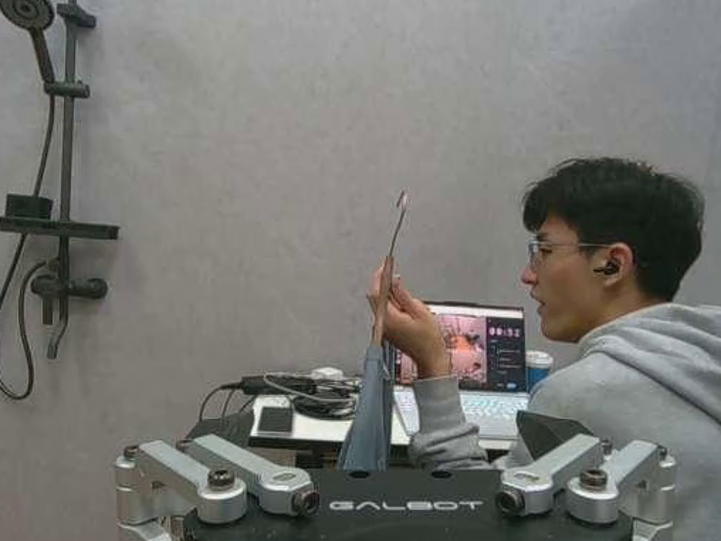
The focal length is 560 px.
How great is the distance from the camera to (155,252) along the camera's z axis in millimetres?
1565

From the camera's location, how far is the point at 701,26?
161.7 centimetres

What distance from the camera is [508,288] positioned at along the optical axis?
1.640 m

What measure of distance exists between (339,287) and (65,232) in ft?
2.415

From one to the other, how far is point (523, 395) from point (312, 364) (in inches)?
23.37

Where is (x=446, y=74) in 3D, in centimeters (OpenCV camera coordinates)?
(24.2, -55.0, 158.4)

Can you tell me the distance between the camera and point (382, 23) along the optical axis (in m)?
1.563

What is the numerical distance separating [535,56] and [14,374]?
173.3cm

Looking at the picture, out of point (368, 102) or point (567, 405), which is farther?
point (368, 102)

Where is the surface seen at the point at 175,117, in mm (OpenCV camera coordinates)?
(-509, -421, 1544)

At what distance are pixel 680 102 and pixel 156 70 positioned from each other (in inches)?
58.72

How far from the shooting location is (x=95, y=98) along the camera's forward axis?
152.7 cm

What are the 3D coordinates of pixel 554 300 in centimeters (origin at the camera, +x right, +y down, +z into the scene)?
(26.7, 4.1, 76.3)

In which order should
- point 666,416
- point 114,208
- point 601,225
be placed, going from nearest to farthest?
point 666,416 < point 601,225 < point 114,208

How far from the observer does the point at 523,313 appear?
4.852ft

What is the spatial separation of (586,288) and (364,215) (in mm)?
930

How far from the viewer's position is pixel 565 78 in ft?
5.268

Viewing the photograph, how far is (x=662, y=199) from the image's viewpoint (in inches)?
27.29

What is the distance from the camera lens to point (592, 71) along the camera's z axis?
1609mm

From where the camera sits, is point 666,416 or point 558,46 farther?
point 558,46

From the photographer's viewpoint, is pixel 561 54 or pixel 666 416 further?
pixel 561 54

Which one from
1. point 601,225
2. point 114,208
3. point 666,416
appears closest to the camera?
point 666,416

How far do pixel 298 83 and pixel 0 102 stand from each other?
2.640 ft
